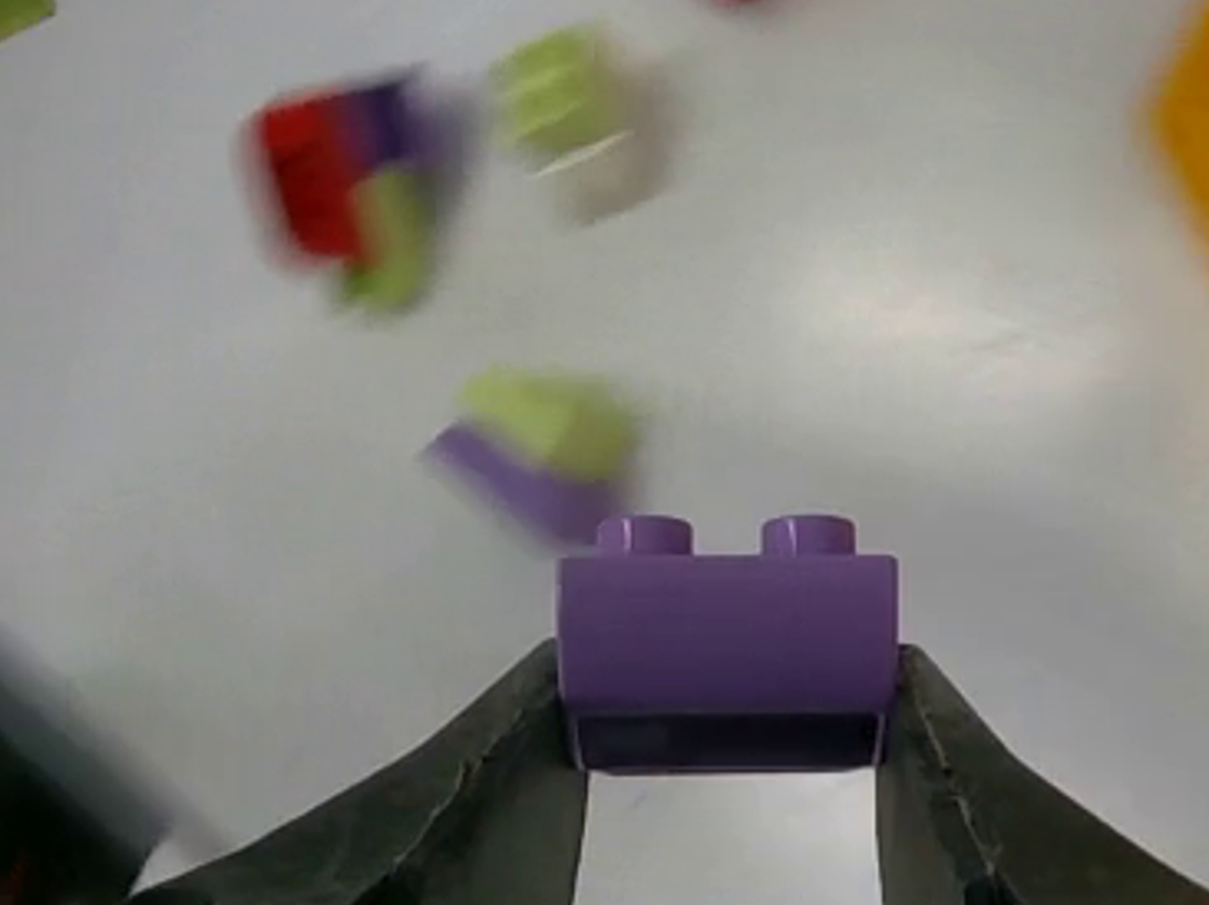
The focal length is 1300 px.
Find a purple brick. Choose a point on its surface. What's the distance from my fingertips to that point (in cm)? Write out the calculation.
Where the fingertips would meet: at (732, 673), depth: about 14.9 cm
Purple brick: at (728, 622), depth: about 12.2 cm
Ahead = object depth - fingertip depth = 12.2 - 14.9 = -2.7 cm
Right of the fingertips: about 0.1 cm
Down from the fingertips: about -0.8 cm
Distance = sqrt(ahead^2 + right^2 + down^2) = sqrt((-2.7)^2 + 0.1^2 + (-0.8)^2) = 2.8 cm
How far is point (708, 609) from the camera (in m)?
0.122
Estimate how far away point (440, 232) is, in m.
0.478
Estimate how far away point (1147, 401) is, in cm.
34.1
